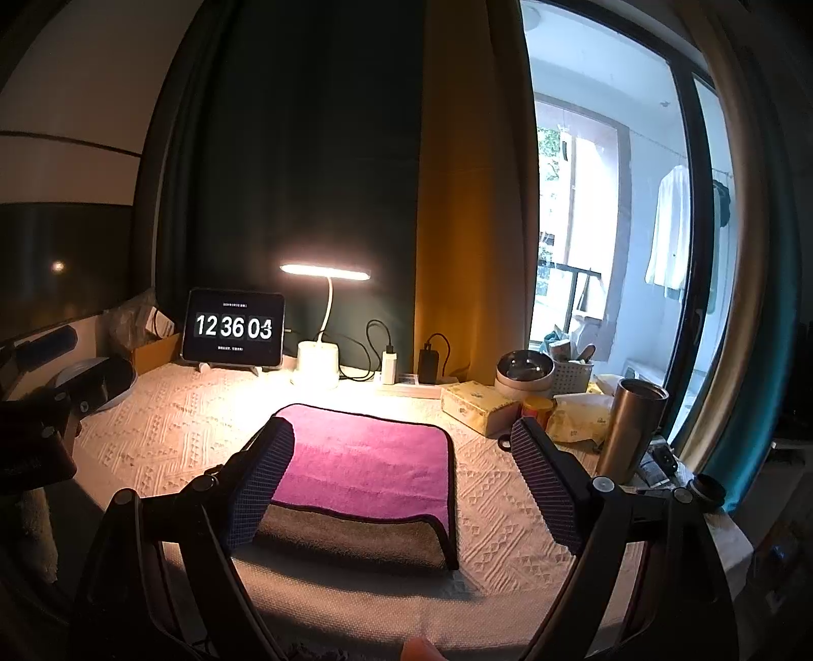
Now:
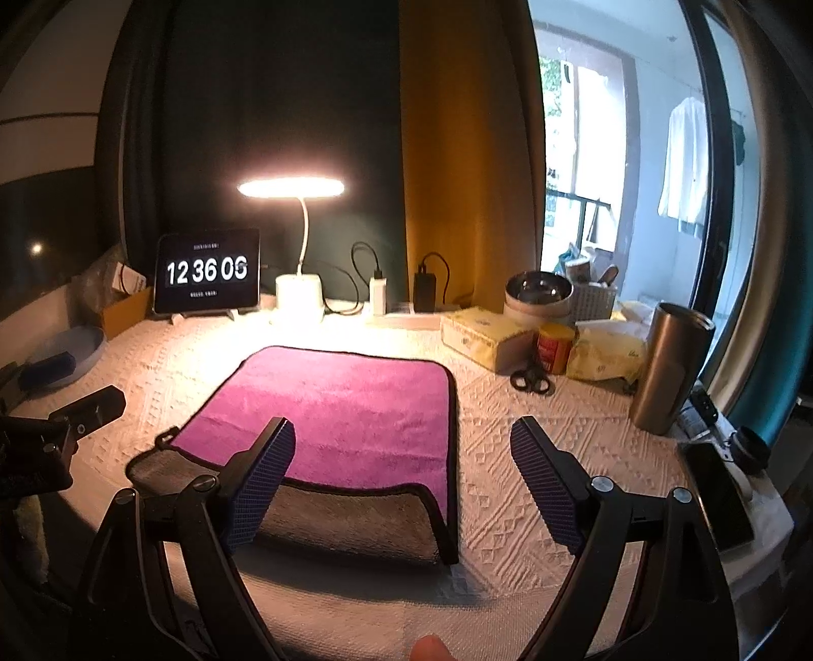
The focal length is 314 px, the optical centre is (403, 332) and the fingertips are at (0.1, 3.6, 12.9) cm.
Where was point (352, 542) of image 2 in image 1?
[382, 553]
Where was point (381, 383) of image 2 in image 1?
[393, 442]
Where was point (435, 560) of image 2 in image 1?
[442, 566]
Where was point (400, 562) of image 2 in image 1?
[417, 567]
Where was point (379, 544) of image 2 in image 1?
[402, 554]
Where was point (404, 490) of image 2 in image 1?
[417, 519]
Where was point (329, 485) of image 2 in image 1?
[358, 515]
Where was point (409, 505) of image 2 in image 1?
[422, 530]
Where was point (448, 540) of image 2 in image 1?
[452, 553]
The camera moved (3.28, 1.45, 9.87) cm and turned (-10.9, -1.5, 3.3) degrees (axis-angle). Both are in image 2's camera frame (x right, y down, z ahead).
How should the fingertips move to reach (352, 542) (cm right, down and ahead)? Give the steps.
Match in image 1: (382, 553)
Lens distortion: too large to triangulate
Depth by eye ~ 18.0 cm
Right of the camera ~ -3.5 cm
Down from the camera ~ 14.5 cm
Offset = (right, down, depth) - fingertips = (-3.5, 14.5, 18.0) - (0.1, 3.6, 12.9) = (-3.6, 10.9, 5.1) cm
Would closing now pinch that exact spot? no
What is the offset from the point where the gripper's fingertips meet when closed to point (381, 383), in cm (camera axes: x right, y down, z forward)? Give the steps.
Match in image 1: (393, 442)
Lens distortion: small
Without the rotation = (393, 442) rotated by (10.9, 1.5, -3.3) degrees = (406, 379)
Shift in x = 406 - 381 = 25 px
Pixels from centre = 406 - 403 = 3 px
Depth = (focal length * move right - pixels from centre * move ahead) / shift = (314 * 3.28 - 3 * 9.87) / 25 = (1029.92 - 29.61) / 25 = 1000.31 / 25 = 40.0 cm
Right of the camera = (x - centre x) * depth / focal length = (381 - 403) * 40.0 / 314 = -2.8 cm
Down from the camera = (y - centre y) * depth / focal length = (383 - 332) * 40.0 / 314 = 6.5 cm
Offset = (right, down, depth) - fingertips = (-2.8, 6.5, 40.0) - (0.1, 3.6, 12.9) = (-2.9, 2.9, 27.1) cm
Would closing now pinch that exact spot? no
